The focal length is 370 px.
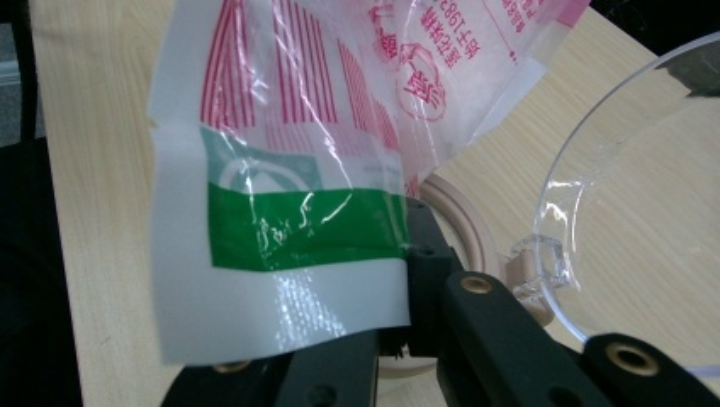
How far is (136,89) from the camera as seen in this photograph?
276mm

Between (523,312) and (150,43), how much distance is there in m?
0.351

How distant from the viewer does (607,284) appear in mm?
244

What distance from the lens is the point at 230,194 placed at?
0.067 metres

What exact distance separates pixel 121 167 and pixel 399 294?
0.760ft

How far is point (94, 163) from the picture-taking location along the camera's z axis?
235 millimetres

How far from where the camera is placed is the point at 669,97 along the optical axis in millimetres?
102

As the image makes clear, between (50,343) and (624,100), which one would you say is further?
(50,343)

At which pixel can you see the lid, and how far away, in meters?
(646, 211), 0.287 meters

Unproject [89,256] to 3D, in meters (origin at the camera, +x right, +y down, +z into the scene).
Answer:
(-0.149, 0.030, 0.202)

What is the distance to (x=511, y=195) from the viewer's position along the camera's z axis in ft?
0.898

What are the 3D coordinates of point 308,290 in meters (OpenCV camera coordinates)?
(-0.009, 0.016, 0.067)

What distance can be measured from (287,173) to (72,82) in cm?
29.3

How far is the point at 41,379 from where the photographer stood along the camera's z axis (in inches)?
8.41

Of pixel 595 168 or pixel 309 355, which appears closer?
pixel 309 355

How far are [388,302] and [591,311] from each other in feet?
0.710

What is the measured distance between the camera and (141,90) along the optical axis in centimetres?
27.5

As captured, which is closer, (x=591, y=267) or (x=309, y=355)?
(x=309, y=355)
